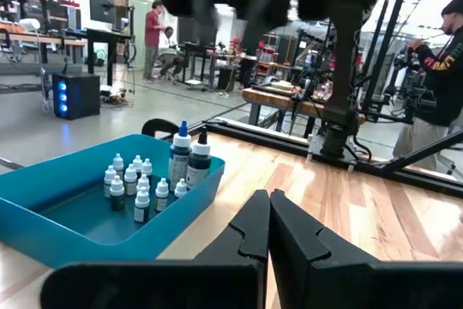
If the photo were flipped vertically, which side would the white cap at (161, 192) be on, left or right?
left

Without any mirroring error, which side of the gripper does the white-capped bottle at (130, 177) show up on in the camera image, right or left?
left

